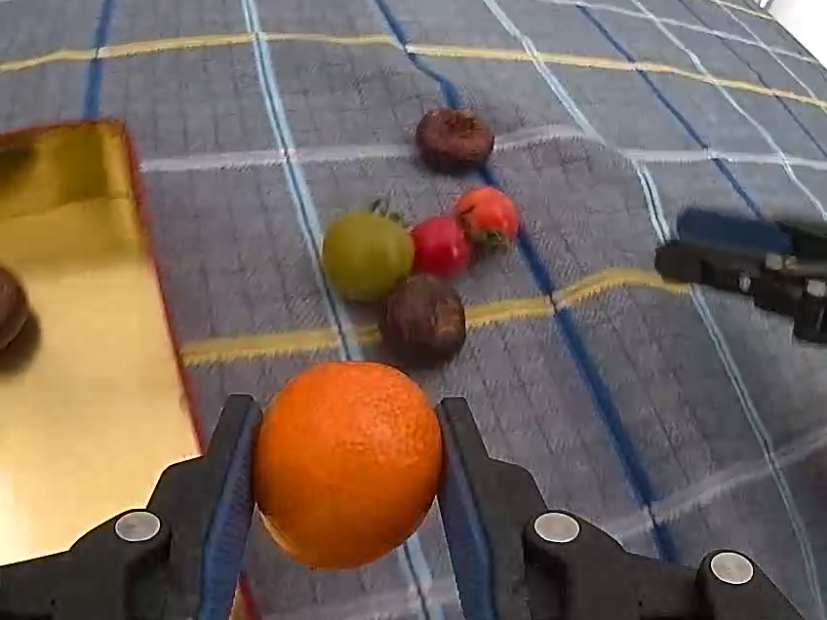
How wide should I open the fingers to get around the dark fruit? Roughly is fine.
0.04 m
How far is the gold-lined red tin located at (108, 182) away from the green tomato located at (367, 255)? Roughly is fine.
0.13 m
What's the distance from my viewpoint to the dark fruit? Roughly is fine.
0.23 m
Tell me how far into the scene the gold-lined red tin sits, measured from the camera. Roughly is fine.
0.26 m
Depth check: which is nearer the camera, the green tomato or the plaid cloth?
the green tomato
